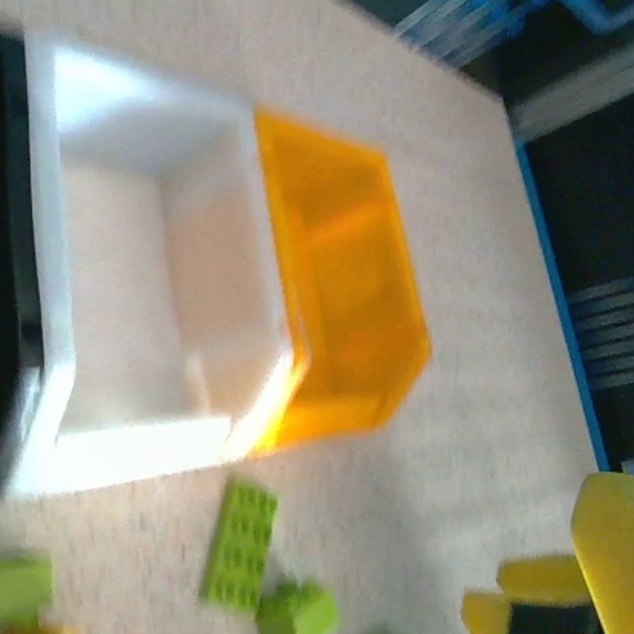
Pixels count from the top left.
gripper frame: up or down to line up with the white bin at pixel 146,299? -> down
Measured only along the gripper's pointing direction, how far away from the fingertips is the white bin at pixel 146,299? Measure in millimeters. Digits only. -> 224
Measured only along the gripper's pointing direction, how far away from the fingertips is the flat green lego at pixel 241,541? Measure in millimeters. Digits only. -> 152
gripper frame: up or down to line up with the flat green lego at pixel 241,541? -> down
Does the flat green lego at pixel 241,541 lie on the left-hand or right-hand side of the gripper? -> left
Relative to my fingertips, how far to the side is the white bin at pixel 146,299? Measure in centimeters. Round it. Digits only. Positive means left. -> 7
